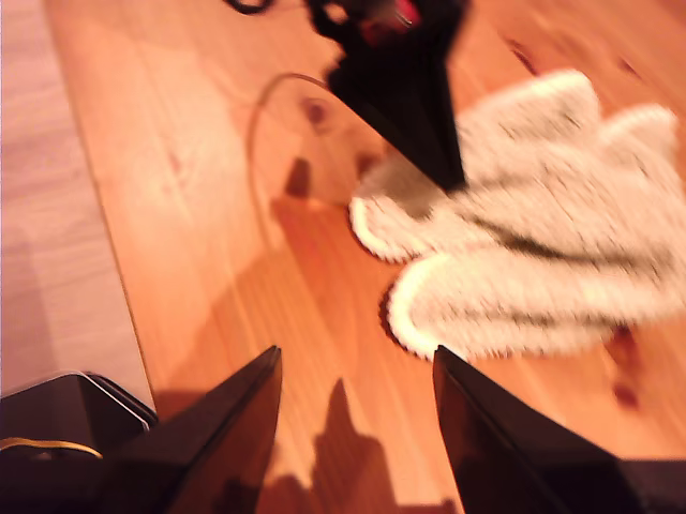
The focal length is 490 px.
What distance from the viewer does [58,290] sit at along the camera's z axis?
1.036 m

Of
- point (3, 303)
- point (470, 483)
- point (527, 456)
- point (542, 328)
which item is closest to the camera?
point (527, 456)

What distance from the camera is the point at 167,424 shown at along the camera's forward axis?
0.090 m

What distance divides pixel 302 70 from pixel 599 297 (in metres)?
0.246

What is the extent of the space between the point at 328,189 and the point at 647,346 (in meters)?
0.208

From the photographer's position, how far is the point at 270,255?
0.898ft

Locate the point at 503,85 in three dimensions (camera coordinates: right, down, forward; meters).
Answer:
(0.118, -0.132, 0.376)

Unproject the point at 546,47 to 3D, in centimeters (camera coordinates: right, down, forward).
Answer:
(16.3, -17.4, 40.6)

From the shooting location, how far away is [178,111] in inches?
12.46

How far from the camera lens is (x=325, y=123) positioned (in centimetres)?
32.9

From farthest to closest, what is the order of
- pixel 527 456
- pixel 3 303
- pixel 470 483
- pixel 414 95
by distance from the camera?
1. pixel 3 303
2. pixel 414 95
3. pixel 470 483
4. pixel 527 456

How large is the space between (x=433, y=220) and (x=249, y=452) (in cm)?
20.7

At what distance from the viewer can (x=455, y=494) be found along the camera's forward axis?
226 millimetres

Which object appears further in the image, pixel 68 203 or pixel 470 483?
pixel 68 203

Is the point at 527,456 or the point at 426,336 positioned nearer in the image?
the point at 527,456

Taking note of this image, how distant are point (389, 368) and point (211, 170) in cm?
15.9

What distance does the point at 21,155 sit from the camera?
3.855 ft

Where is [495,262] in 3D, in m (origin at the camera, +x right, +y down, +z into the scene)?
(0.080, 0.003, 0.267)

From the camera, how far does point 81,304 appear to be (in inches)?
40.40

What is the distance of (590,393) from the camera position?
26.1 cm

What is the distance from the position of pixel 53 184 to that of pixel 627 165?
1226 mm

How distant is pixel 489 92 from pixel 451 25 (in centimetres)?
20.2
